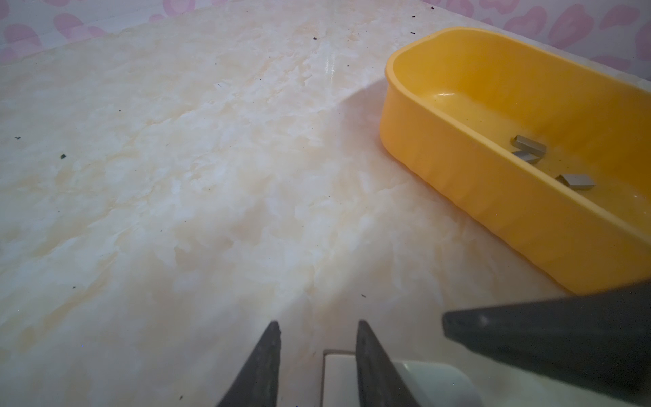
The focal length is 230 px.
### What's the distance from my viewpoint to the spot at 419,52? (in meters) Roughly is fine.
0.21m

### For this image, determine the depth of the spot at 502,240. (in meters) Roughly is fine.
0.17m

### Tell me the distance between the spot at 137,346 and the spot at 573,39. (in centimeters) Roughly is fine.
71cm

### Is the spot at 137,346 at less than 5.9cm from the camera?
no

